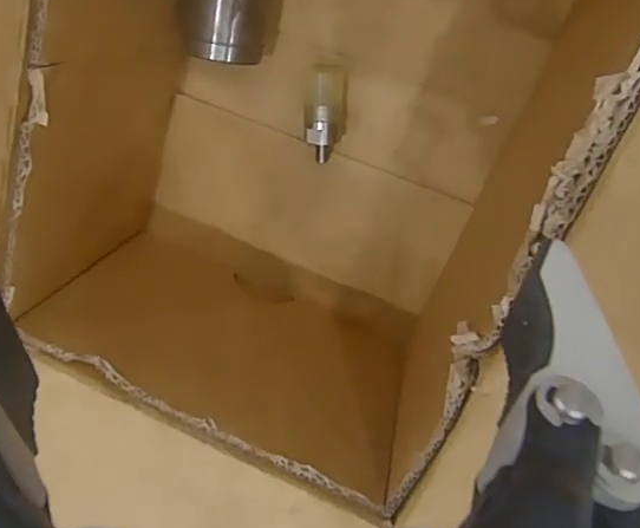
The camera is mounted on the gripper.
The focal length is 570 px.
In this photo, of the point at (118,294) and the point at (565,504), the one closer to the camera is the point at (565,504).
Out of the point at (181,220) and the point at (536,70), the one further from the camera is the point at (181,220).
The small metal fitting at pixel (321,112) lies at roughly 35.0cm from the camera.
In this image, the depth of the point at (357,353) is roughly 38.4cm.
